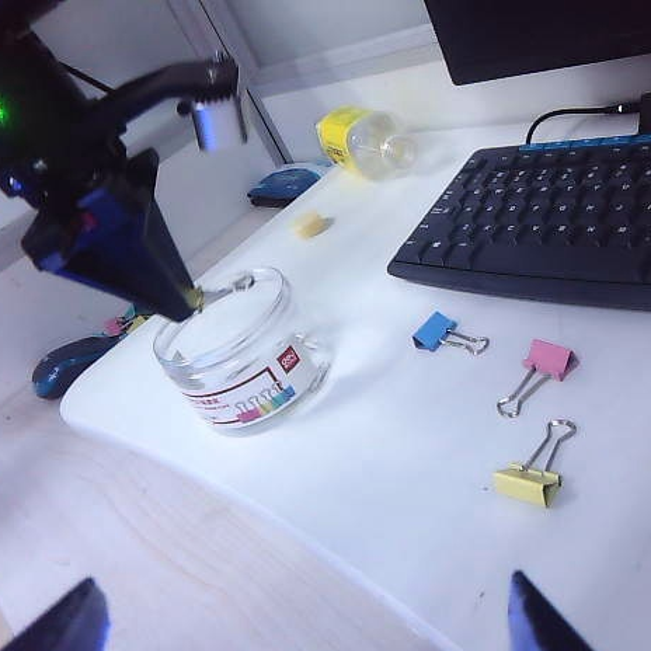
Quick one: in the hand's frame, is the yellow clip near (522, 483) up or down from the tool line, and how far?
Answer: Down: 4.8 inches.
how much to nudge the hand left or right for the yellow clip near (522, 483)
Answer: Right: 2.9 inches.
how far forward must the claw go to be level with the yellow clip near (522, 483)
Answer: 5.8 inches.
